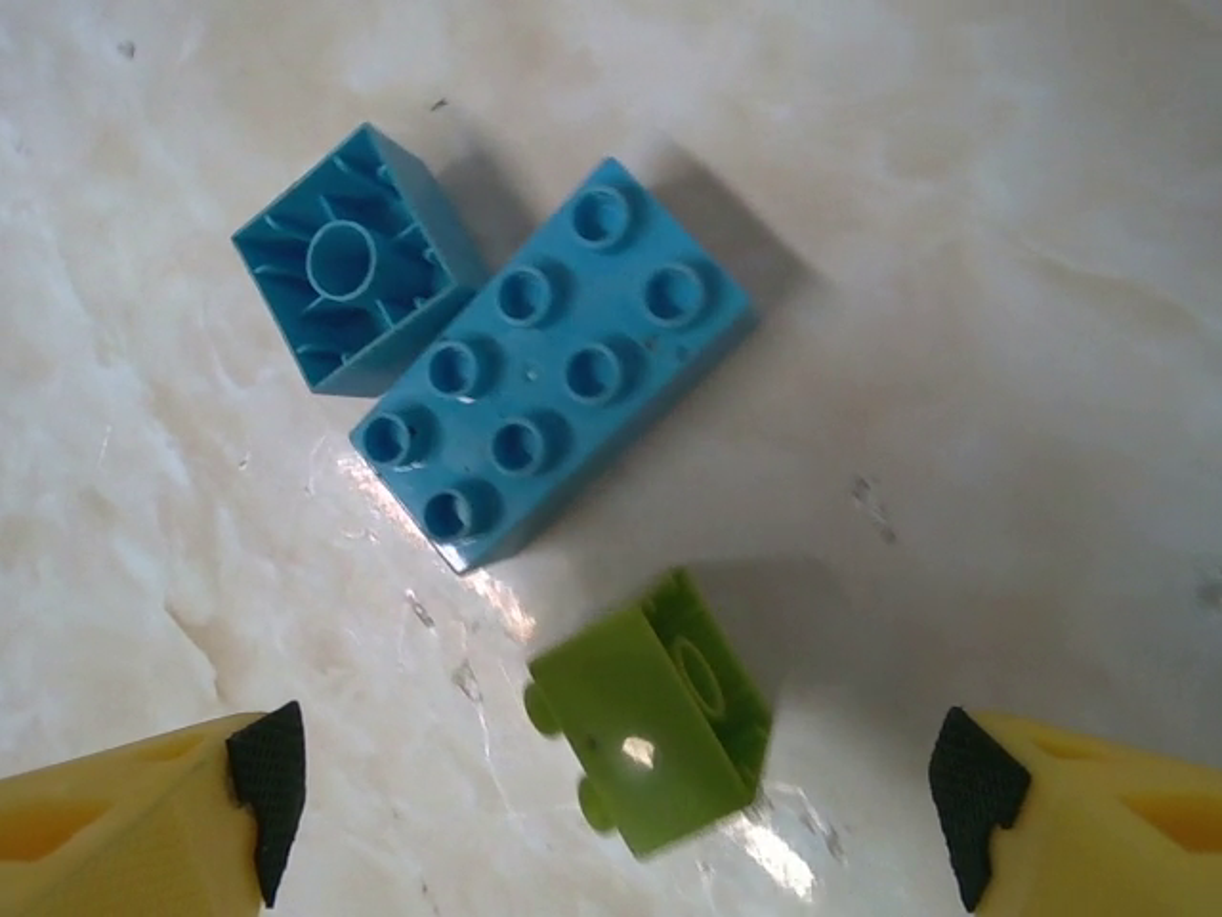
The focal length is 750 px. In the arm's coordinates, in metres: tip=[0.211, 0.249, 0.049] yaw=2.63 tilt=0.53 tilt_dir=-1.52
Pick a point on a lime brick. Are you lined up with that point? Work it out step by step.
Lime brick: pixel (650, 736)
Spot straight below the gripper: (635, 726)
Offset right in the image ≈ 0.002 m
Offset up in the image ≈ -0.001 m
Image right, in the arm's axes = (cos(yaw), sin(yaw)) = (cos(2.63), sin(2.63)) = (-0.872, 0.490)
Image up, in the arm's axes = (-sin(yaw), cos(yaw)) = (-0.490, -0.872)
Move = offset right · image right + offset up · image up = 0.002 · (-0.872, 0.490) + (-0.001) · (-0.490, -0.872) = (-0.001, 0.002) m
Goal = tip + move = (0.211, 0.249) + (-0.001, 0.002) = (0.210, 0.251) m
Distance to move = √((-0.001)² + 0.002²) = 0.002 m
Lined up (within 0.02 m)? 0.002 < 0.02, so yes
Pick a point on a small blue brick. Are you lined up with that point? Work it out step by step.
Small blue brick: pixel (354, 258)
Spot straight below the gripper: (635, 726)
Offset right in the image ≈ -0.053 m
Offset up in the image ≈ 0.070 m
Image right, in the arm's axes = (cos(yaw), sin(yaw)) = (cos(2.63), sin(2.63)) = (-0.872, 0.490)
Image up, in the arm's axes = (-sin(yaw), cos(yaw)) = (-0.490, -0.872)
Move = offset right · image right + offset up · image up = -0.053 · (-0.872, 0.490) + 0.070 · (-0.490, -0.872) = (0.012, -0.087) m
Goal = tip + move = (0.211, 0.249) + (0.012, -0.087) = (0.223, 0.162) m
Distance to move = √(0.012² + (-0.087)²) = 0.088 m
Lined up (within 0.02 m)? 0.088 ≥ 0.02, so no
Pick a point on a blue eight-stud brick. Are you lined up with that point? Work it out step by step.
Blue eight-stud brick: pixel (554, 363)
Spot straight below the gripper: (635, 726)
Offset right in the image ≈ -0.016 m
Offset up in the image ≈ 0.051 m
Image right, in the arm's axes = (cos(yaw), sin(yaw)) = (cos(2.63), sin(2.63)) = (-0.872, 0.490)
Image up, in the arm's axes = (-sin(yaw), cos(yaw)) = (-0.490, -0.872)
Move = offset right · image right + offset up · image up = -0.016 · (-0.872, 0.490) + 0.051 · (-0.490, -0.872) = (-0.011, -0.052) m
Goal = tip + move = (0.211, 0.249) + (-0.011, -0.052) = (0.200, 0.197) m
Distance to move = √((-0.011)² + (-0.052)²) = 0.053 m
Lined up (within 0.02 m)? 0.053 ≥ 0.02, so no
